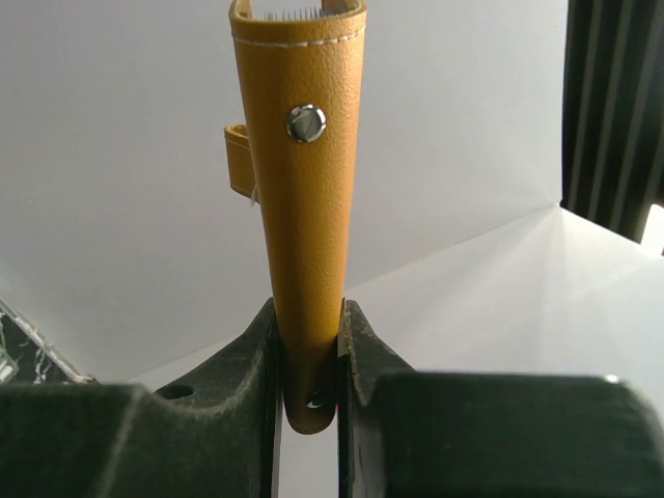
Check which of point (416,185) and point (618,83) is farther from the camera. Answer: point (618,83)
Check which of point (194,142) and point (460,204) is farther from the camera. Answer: point (460,204)
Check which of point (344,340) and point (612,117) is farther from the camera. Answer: point (612,117)
